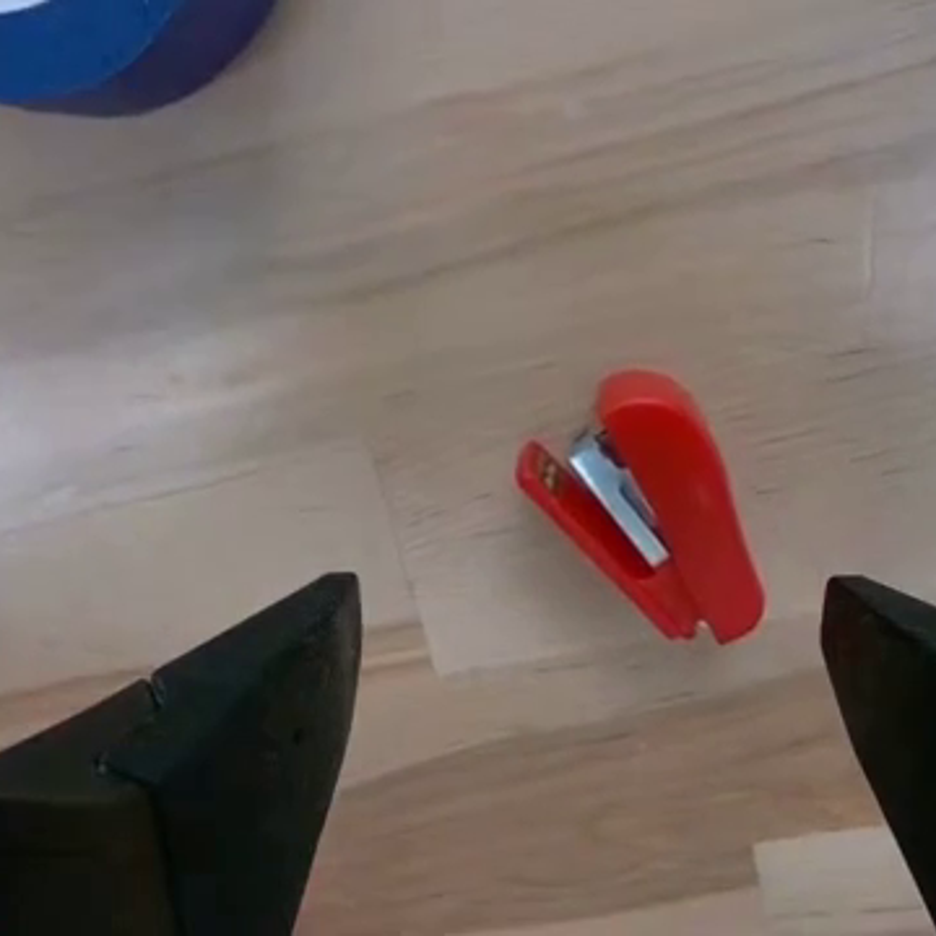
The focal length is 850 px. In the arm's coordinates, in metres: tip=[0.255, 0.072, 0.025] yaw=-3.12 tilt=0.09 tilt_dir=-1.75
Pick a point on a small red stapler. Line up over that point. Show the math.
Small red stapler: at (640, 503)
Spot straight below the gripper: (573, 549)
Error right in the image ≈ 0.008 m
Error up in the image ≈ 0.012 m
Image right, in the arm's axes = (cos(yaw), sin(yaw)) = (cos(-3.12), sin(-3.12)) = (-1.000, -0.022)
Image up, in the arm's axes = (-sin(yaw), cos(yaw)) = (0.022, -1.000)
Move = error right · image right + error up · image up = 0.008 · (-1.000, -0.022) + 0.012 · (0.022, -1.000) = (-0.008, -0.012) m
Goal = tip + move = (0.255, 0.072) + (-0.008, -0.012) = (0.247, 0.060) m
Length of the move = √((-0.008)² + (-0.012)²) = 0.014 m
Lined up already (within 0.02 m)? 0.014 < 0.02, so yes
